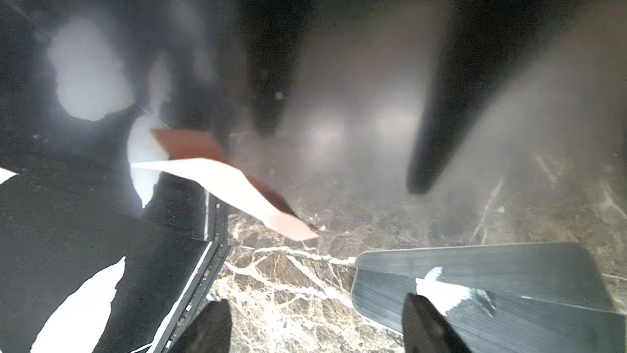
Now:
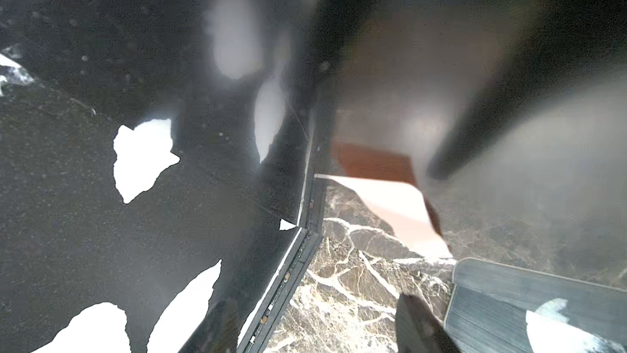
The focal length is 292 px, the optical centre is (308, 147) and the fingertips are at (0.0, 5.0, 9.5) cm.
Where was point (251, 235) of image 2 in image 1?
[160, 236]
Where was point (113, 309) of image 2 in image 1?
out of view
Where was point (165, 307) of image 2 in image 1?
[53, 311]
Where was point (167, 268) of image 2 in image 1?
[52, 265]
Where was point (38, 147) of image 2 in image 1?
out of view
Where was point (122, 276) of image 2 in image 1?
out of view
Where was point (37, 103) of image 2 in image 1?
out of view
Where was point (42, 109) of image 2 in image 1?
out of view
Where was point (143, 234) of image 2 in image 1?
[17, 226]
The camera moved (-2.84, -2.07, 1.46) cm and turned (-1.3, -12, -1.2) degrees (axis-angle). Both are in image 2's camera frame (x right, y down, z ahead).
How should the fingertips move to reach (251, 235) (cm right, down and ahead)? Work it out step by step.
Match in image 1: (160, 236)
Lens distortion: small
With the camera's turn undone = (160, 236) rotated by (1.3, 12, 1.2) degrees = (230, 220)
Shift in x = 230 - 251 = -21 px
Pixels from centre = 230 - 308 = -78 px
Depth = (focal length × move right - pixels from centre × move ahead) / shift = (292 × (-2.84) - (-78) × 1.46) / (-21) = (-829.28 - (-113.88)) / (-21) = -715.4 / (-21) = 34.1 cm
Right of the camera ≈ -6.7 cm
Down from the camera ≈ 9.6 cm
From the fingertips = (right, down, depth) - fingertips = (-6.7, 9.6, 34.1) - (0.0, 5.0, 9.5) = (-6.7, 4.6, 24.6) cm
Between the fingers? no
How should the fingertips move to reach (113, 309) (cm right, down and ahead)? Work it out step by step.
Match in image 1: out of view, so can't triangulate
Depth by eye ≈ 22.7 cm
Right of the camera ≈ -15.2 cm
Down from the camera ≈ 11.8 cm
From the fingertips = (right, down, depth) - fingertips = (-15.2, 11.8, 22.7) - (0.0, 5.0, 9.5) = (-15.2, 6.8, 13.2) cm
Between the fingers? no
